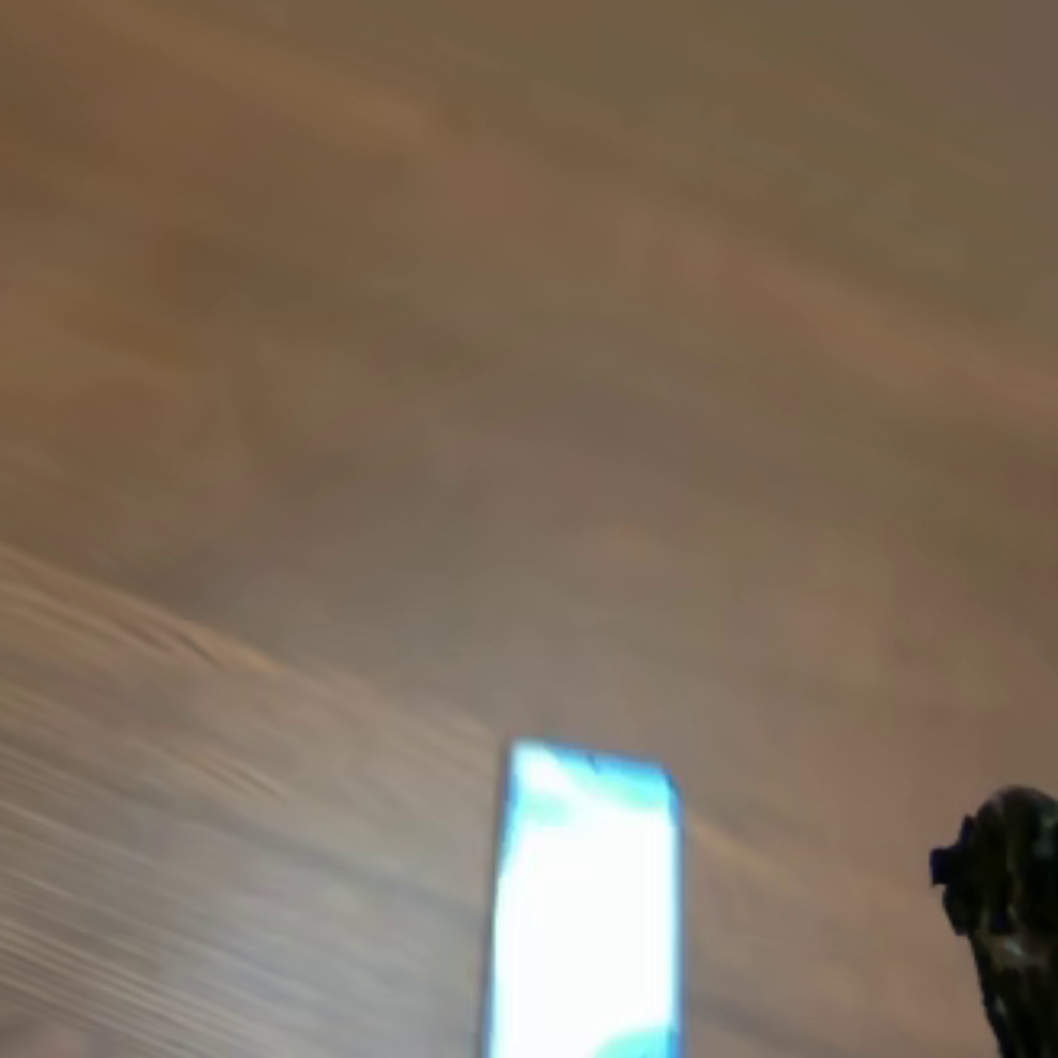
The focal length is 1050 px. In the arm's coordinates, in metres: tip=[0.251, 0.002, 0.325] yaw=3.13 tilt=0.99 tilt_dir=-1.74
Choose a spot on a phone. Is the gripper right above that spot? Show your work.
Phone: at (586, 924)
Spot straight below the gripper: (171, 1013)
Offset right in the picture ≈ 0.164 m
Offset up in the picture ≈ 0.036 m
Picture right, in the arm's axes = (cos(yaw), sin(yaw)) = (cos(3.13), sin(3.13)) = (-1.000, 0.012)
Picture up, in the arm's axes = (-sin(yaw), cos(yaw)) = (-0.012, -1.000)
Move = offset right × picture right + offset up × picture up = 0.164 × (-1.000, 0.012) + 0.036 × (-0.012, -1.000) = (-0.164, -0.034) m
Target = tip + move = (0.251, 0.002) + (-0.164, -0.034) = (0.087, -0.032) m
Distance to move = √((-0.164)² + (-0.034)²) = 0.167 m
Lined up (within 0.02 m)? 0.167 ≥ 0.02, so no
